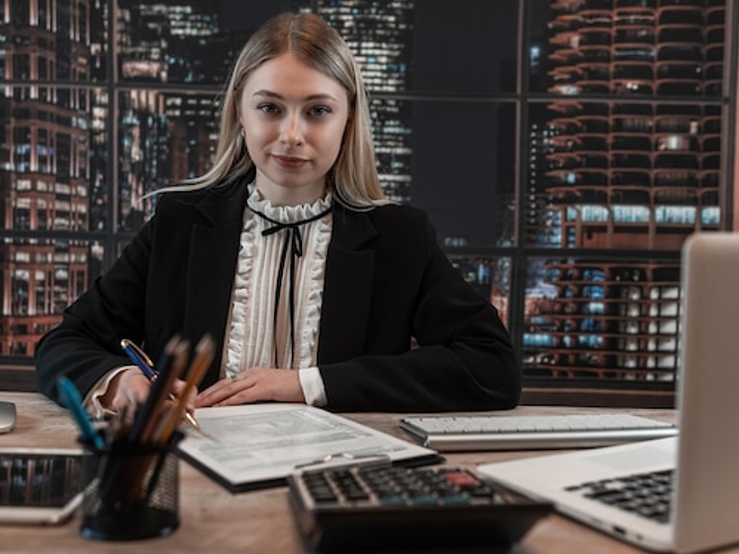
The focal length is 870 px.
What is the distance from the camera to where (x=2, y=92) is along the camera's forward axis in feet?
13.4

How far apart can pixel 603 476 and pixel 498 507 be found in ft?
0.82

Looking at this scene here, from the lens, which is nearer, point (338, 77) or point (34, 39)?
point (338, 77)

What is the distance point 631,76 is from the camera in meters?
4.09

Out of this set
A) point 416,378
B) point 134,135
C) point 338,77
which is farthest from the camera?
point 134,135

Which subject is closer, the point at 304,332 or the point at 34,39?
the point at 304,332

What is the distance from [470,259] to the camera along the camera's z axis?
410 centimetres

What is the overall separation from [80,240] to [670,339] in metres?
2.81

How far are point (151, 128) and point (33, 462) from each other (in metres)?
3.42

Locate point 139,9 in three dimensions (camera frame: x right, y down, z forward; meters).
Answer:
(-1.08, -1.26, 4.06)

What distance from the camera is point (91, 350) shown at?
1.40 metres

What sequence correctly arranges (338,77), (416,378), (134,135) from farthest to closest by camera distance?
(134,135), (338,77), (416,378)

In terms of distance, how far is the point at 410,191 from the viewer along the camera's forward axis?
4.14 m

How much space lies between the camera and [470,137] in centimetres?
408

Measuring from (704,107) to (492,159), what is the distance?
39.9 inches

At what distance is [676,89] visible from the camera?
4085 mm

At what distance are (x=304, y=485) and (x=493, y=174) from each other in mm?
3524

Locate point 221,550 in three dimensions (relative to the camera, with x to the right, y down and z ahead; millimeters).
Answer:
(-109, 201, 640)

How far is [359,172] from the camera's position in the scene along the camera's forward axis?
1733 mm

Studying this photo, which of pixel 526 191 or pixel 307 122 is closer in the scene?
pixel 307 122

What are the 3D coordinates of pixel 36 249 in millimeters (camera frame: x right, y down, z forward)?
(-1587, -130, 4121)

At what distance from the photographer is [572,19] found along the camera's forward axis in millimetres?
4082

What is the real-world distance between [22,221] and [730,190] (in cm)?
332
